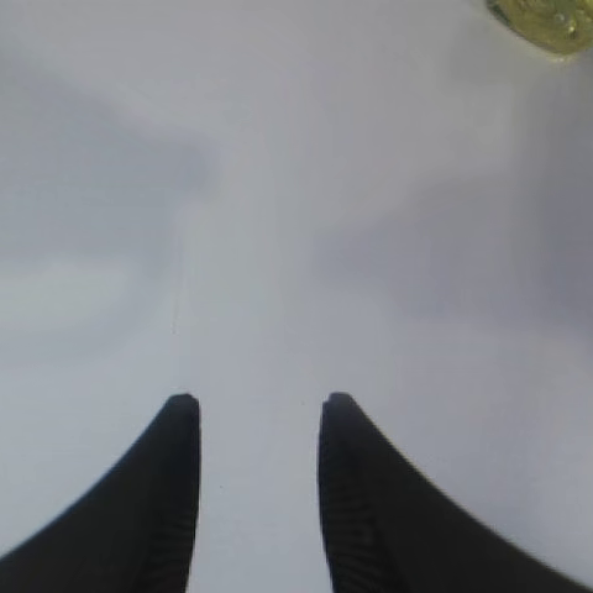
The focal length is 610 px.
[request] how far should the hand go to the side and up or down to be in front of the yellow bottle at 561,25
A rough figure will do. Tell me briefly.
[reply] About 14 centimetres right and 8 centimetres up.
[request] What depth does the camera see the yellow bottle at 561,25 at? A rough figure will do. Tell me briefly.
[reply] Maybe 27 centimetres.
